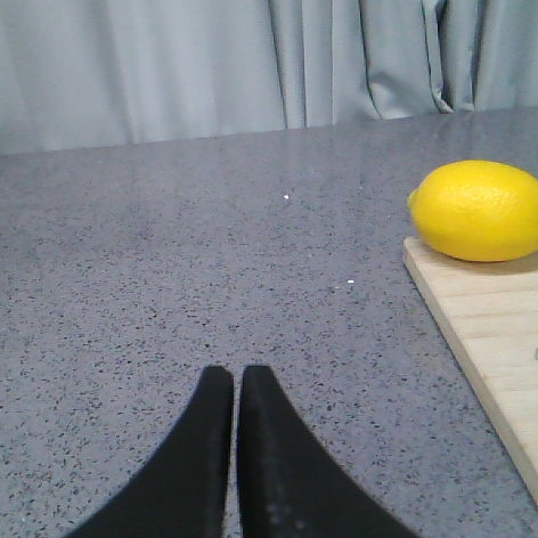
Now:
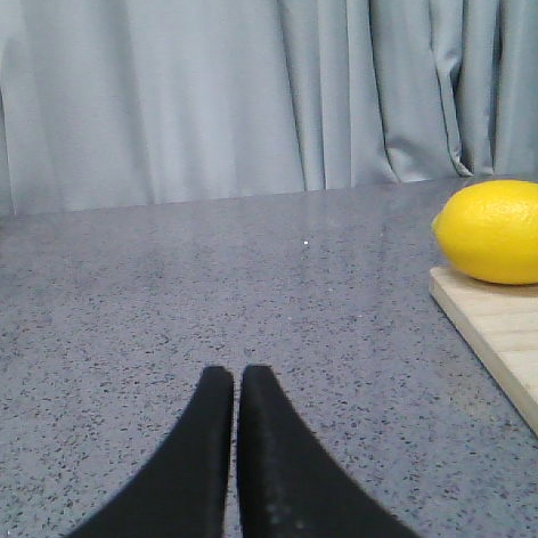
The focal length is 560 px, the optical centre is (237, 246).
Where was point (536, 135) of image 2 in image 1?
[518, 70]
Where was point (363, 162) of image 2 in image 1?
[344, 98]
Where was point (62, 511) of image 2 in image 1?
[69, 498]
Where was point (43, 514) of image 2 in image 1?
[53, 501]
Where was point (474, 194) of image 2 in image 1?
[449, 176]
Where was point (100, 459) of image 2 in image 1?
[101, 445]
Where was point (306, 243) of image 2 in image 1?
[286, 198]
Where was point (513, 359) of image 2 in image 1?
[474, 347]
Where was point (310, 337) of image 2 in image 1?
[290, 312]
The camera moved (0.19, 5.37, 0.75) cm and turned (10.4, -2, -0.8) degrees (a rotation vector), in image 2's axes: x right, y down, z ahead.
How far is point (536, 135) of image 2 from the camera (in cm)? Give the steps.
In image 1: (518, 70)
Lens distortion: small
Without the rotation = (518, 70) rotated by (-10.4, 2, 0.8) degrees = (533, 179)
Parallax in y = 179 - 135 = 44 px
Pixels from centre = 179 - 246 = -67 px
Depth = (focal length * move down - pixels from centre * move ahead) / parallax = (560 * 5.37 - (-67) * 0.75) / 44 = (3007.2 - (-50.25)) / 44 = 3057.45 / 44 = 69.5 cm
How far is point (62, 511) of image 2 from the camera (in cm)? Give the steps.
In image 1: (69, 498)
Lens distortion: small
Without the rotation = (69, 498) rotated by (-10.4, 2, 0.8) degrees = (69, 626)
Parallax in y = 626 - 511 = 115 px
Pixels from centre = 626 - 246 = 380 px
Depth = (focal length * move down - pixels from centre * move ahead) / parallax = (560 * 5.37 - 380 * 0.75) / 115 = (3007.2 - 285) / 115 = 2722.2 / 115 = 23.7 cm
